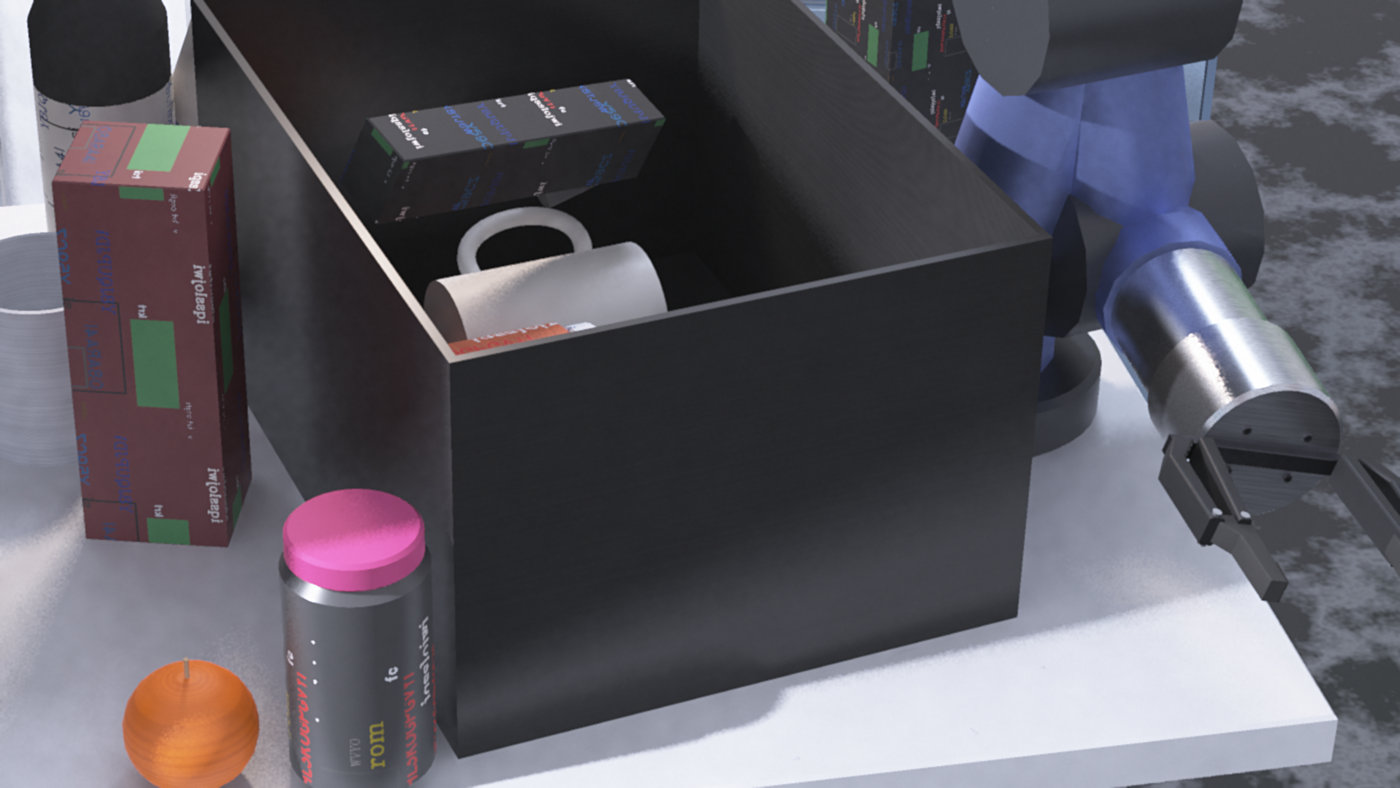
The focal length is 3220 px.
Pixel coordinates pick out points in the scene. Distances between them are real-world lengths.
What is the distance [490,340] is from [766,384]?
22.6cm

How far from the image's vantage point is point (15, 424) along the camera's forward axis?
1.706 metres

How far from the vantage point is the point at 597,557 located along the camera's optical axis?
4.890 feet

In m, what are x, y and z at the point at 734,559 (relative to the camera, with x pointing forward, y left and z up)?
(1.526, -0.016, -0.078)

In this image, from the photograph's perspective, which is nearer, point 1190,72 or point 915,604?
point 915,604

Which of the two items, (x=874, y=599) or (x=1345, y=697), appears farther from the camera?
(x=1345, y=697)

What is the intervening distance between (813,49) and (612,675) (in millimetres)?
375

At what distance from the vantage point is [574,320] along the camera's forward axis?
5.672 ft

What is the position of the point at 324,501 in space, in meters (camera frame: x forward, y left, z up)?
(1.460, 0.170, -0.049)

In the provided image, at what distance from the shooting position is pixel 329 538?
143.5 centimetres

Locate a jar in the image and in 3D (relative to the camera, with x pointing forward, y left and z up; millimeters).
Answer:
[358, 641], at (1436, 152, -110)

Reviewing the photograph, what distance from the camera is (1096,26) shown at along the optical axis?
5.028 feet

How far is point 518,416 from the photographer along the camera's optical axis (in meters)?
1.431

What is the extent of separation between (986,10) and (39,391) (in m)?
0.535

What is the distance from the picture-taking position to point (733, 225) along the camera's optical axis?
1858 mm

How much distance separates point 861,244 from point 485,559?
0.334 m

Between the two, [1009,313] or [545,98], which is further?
[545,98]

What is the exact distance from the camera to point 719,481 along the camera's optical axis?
1.498 meters
